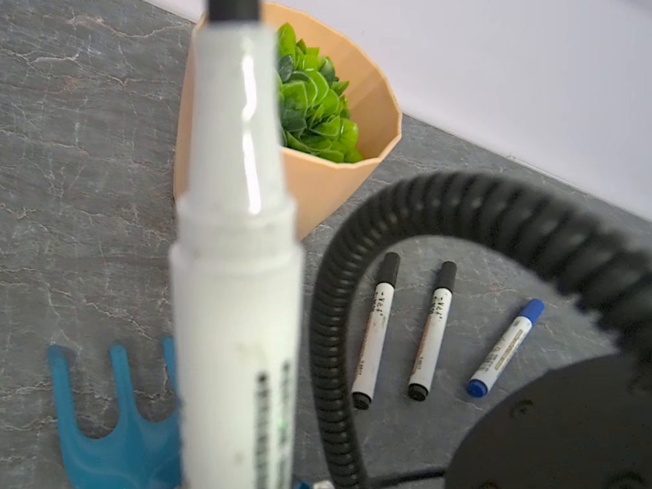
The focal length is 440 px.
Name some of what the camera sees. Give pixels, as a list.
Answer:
- uncapped black pen (234,302)

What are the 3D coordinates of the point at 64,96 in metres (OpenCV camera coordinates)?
(-0.214, -0.115, 0.330)

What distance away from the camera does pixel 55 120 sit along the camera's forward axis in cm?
31.4

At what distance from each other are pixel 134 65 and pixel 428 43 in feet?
1.066

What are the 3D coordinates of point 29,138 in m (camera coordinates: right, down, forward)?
(-0.221, -0.075, 0.293)

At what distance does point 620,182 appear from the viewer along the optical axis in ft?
2.260

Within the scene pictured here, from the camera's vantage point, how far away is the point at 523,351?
0.434 metres

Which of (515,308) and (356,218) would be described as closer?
(356,218)

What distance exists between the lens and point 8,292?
0.231m

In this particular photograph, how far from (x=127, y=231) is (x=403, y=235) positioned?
0.264 m

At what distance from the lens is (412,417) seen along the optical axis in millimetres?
336

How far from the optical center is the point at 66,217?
0.906 feet

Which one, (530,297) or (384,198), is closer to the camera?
(384,198)

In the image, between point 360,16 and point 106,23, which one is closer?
point 106,23

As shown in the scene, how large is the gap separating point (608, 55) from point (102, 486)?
0.623 meters

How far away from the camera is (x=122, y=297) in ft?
0.878

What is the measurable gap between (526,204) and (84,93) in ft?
1.232

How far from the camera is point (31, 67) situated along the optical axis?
0.329 meters
